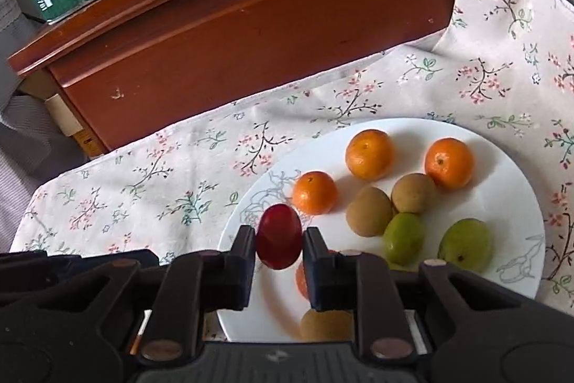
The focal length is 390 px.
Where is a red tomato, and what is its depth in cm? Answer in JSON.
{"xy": [279, 227], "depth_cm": 14.6}
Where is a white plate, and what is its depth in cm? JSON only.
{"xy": [497, 197], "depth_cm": 20.7}
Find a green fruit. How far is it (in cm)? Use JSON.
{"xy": [465, 246], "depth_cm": 17.7}
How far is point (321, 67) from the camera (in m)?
0.366
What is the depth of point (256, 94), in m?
0.379
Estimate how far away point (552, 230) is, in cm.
18.5
